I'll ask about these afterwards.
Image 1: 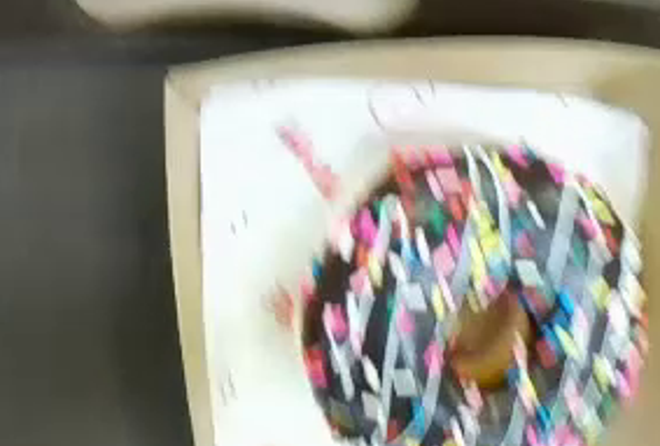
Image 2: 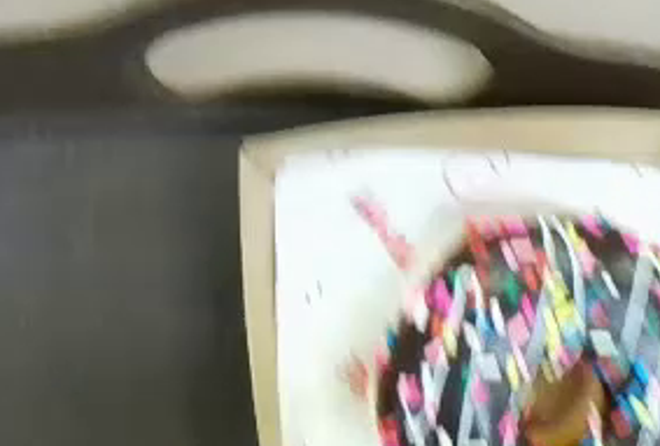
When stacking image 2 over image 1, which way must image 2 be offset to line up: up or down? up
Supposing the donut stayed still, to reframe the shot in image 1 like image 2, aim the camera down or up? up
